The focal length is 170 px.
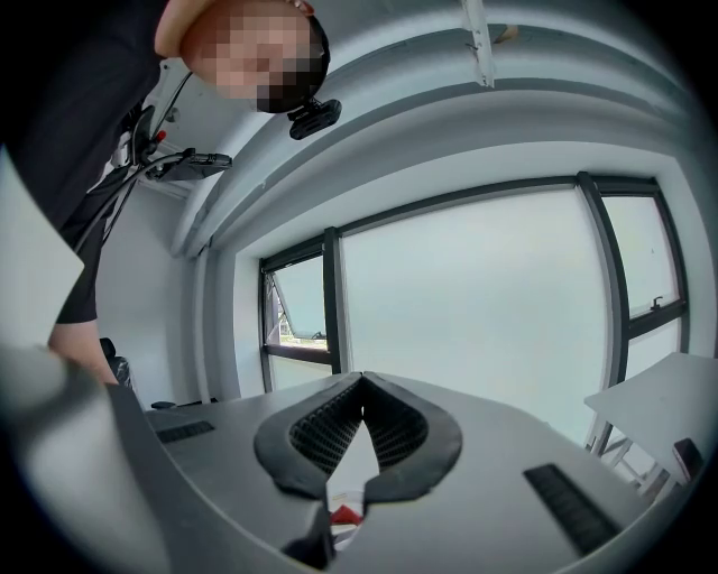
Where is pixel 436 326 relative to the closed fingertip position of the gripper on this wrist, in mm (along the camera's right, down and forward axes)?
(413, 159, 736)

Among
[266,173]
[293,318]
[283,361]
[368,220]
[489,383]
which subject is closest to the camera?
[489,383]

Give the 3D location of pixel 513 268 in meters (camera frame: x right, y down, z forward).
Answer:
(0.762, -0.093, 0.675)

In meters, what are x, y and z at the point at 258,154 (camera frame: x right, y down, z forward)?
(-0.527, -0.690, 0.665)

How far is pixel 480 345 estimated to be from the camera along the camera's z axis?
72.6cm

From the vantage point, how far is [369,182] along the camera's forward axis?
0.715m

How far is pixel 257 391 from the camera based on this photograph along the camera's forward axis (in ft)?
4.266

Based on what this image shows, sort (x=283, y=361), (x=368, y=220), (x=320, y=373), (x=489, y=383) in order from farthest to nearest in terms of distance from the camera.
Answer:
1. (x=283, y=361)
2. (x=320, y=373)
3. (x=368, y=220)
4. (x=489, y=383)

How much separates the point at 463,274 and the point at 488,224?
304mm

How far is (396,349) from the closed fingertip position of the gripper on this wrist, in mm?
914

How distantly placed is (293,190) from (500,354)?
154.5 centimetres

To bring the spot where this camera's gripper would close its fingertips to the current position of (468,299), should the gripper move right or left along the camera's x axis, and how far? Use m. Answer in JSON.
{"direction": "right", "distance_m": 0.557}

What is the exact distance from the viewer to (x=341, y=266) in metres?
1.143

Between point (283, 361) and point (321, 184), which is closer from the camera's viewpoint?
point (321, 184)

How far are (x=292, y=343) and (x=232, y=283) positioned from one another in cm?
80.5

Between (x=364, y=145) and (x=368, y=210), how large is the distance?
1.188 feet

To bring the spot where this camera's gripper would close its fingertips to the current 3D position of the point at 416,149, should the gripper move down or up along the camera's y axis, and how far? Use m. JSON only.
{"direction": "up", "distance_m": 0.665}

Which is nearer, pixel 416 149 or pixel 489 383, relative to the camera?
pixel 416 149

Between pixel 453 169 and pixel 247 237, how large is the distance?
4.978 ft

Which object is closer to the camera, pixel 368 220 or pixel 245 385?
pixel 368 220

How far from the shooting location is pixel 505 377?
25.34 inches

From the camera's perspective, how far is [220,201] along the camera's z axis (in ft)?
2.953

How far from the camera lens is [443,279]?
0.846m

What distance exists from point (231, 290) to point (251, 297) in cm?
19.5

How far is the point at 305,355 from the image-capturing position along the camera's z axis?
1.159 meters

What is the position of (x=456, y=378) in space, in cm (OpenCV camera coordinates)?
(50.6, 48.5, 76.5)

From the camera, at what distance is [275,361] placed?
143.5cm
